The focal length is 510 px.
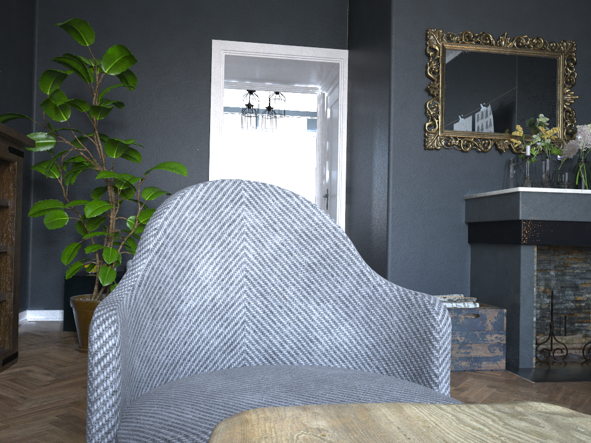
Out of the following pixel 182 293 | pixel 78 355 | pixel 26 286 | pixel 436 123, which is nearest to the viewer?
pixel 182 293

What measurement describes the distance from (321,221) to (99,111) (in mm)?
2281

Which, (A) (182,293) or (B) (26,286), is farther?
(B) (26,286)

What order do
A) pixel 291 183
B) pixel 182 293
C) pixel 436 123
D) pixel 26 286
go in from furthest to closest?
pixel 291 183
pixel 26 286
pixel 436 123
pixel 182 293

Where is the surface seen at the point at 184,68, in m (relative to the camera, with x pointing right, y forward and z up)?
(-0.90, 4.16, 1.31)

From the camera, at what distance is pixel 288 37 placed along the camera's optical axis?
429 cm

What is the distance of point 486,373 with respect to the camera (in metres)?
2.64

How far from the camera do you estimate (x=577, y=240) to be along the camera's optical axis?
277 centimetres

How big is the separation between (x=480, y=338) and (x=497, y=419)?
2.46 meters

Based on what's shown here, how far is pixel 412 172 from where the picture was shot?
3.25 meters

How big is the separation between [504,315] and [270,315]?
1.97m

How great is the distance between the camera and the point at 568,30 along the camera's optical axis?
3425 millimetres

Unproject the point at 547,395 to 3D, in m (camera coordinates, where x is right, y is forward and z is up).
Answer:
(1.12, 2.28, -0.74)

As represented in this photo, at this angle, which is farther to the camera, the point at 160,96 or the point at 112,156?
the point at 160,96

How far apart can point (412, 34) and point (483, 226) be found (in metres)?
1.30

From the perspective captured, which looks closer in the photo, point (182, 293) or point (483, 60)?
point (182, 293)

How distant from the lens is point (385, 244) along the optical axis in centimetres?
326

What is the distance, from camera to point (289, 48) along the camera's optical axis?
4256 millimetres

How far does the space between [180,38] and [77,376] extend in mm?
2842

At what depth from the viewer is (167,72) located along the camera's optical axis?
414 cm

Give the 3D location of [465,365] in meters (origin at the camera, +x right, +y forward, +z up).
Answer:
(0.88, 2.66, -0.71)

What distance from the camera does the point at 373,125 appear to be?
3566 mm

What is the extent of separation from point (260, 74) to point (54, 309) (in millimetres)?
2755
